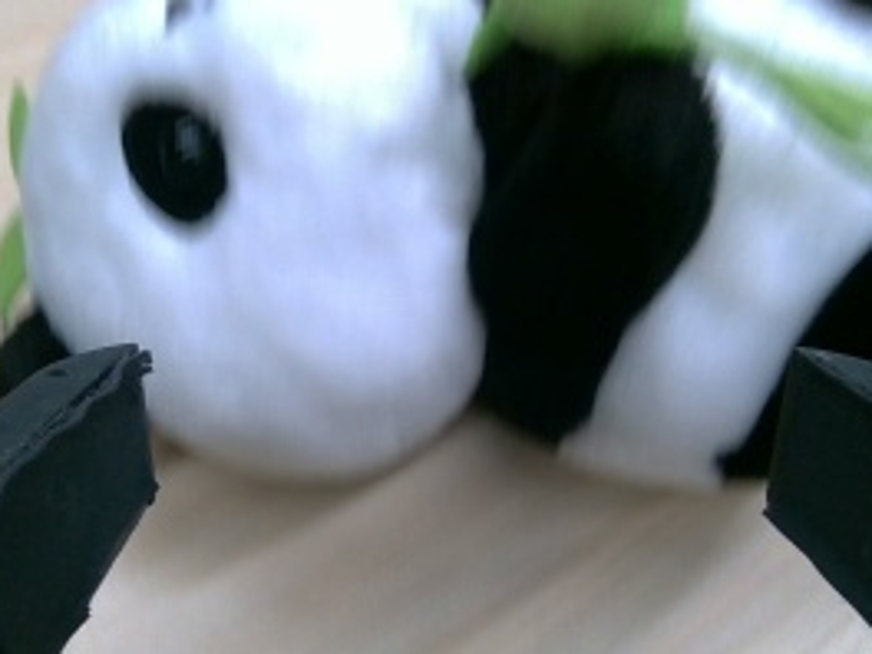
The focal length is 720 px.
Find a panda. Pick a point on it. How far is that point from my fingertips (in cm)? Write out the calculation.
Where the fingertips would meet: pixel (457, 391), depth: about 11.4 cm
Panda: pixel (252, 163), depth: about 12.6 cm
Ahead = object depth - fingertip depth = 12.6 - 11.4 = 1.2 cm
Right of the fingertips: about -3.5 cm
Down from the fingertips: about -3.9 cm
Straight-line distance = sqrt(ahead^2 + right^2 + down^2) = sqrt(1.2^2 + (-3.5)^2 + (-3.9)^2) = 5.4 cm
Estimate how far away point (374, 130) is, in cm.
12.2
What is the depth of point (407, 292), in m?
0.134
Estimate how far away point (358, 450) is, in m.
0.153
